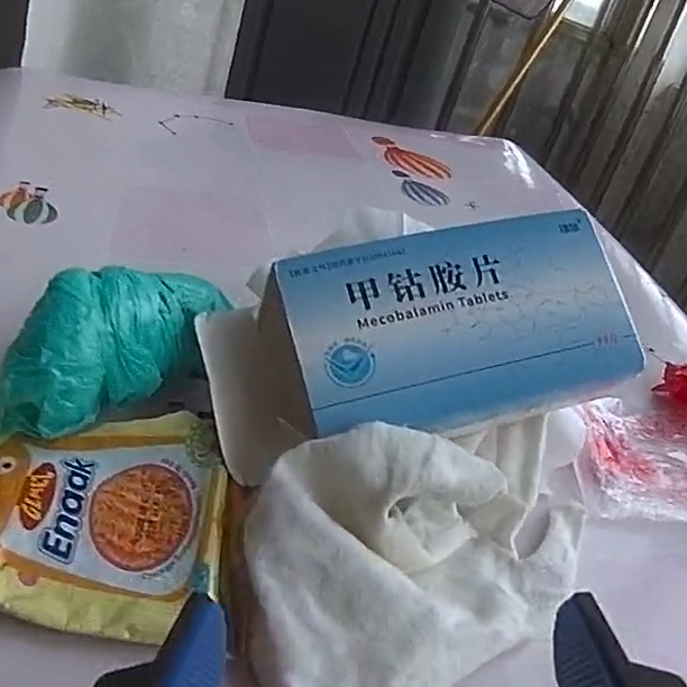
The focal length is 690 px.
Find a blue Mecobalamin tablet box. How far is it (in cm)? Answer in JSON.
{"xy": [455, 318], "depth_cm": 23.8}
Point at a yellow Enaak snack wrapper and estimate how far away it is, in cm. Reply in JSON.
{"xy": [79, 531], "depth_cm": 20.2}
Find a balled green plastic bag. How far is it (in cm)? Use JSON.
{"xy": [101, 346], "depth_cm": 21.4}
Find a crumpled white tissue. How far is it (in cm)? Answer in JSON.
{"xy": [404, 576], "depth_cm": 21.4}
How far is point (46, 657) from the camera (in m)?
0.17
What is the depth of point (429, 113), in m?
1.00
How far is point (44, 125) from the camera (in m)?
0.43
